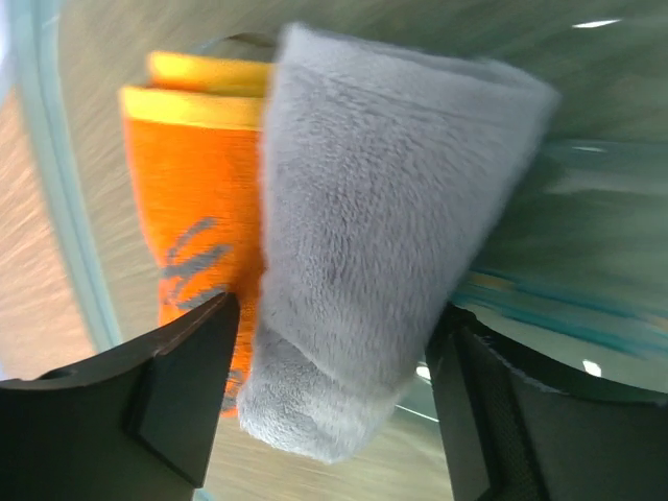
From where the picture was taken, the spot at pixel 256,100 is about 11.7 cm away.
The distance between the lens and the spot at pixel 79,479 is 6.4 cm.
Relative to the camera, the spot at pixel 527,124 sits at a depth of 9.7 cm.
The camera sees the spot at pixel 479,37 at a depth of 12.5 cm.
